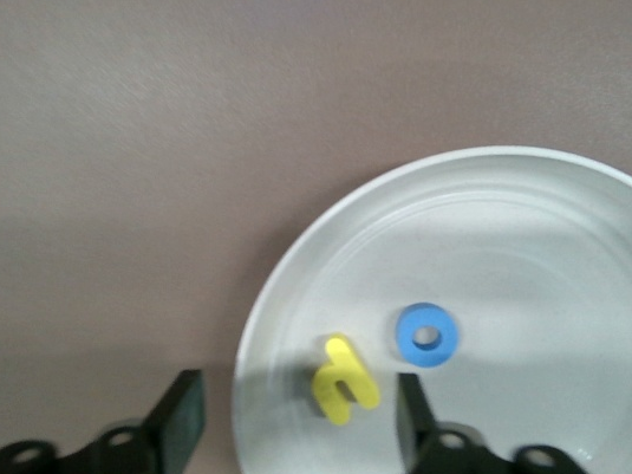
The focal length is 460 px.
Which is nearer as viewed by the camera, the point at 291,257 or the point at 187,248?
the point at 291,257

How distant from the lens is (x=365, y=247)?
18.4 cm

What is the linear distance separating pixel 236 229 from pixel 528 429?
0.152m

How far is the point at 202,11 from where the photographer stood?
0.182m

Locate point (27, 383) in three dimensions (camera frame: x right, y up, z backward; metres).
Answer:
(-0.128, -0.065, -0.207)

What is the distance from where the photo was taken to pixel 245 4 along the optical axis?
0.181 metres

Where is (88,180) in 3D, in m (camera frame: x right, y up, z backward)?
(-0.095, 0.024, -0.193)

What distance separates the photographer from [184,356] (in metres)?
0.202

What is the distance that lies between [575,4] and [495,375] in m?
0.156

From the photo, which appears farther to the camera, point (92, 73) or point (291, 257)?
point (92, 73)

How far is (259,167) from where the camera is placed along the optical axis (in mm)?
189

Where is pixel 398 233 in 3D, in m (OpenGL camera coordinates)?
(0.033, 0.001, -0.184)

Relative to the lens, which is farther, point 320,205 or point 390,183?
point 320,205

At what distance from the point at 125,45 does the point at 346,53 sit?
89 mm

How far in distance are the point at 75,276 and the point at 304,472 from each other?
0.129 meters

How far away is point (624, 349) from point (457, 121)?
0.119m

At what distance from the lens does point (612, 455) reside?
19.3 cm

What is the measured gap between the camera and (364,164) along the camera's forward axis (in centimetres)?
18.7

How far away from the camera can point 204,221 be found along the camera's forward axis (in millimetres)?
193

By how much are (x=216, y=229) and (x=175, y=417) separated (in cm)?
8.3

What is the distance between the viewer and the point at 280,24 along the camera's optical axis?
0.595 ft
